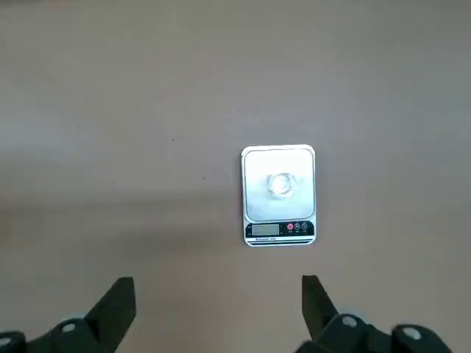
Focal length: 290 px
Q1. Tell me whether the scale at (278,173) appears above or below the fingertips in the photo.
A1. above

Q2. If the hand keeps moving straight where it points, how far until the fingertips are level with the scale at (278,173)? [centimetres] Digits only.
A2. 40.6

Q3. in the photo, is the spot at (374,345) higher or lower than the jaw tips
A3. lower

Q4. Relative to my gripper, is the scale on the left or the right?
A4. right

